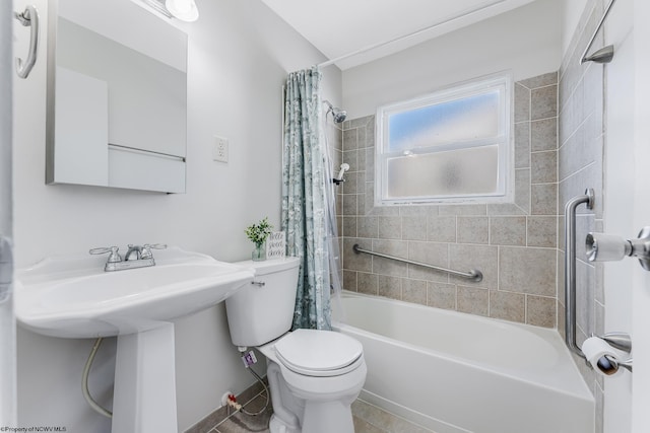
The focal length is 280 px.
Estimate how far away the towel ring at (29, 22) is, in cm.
71.8
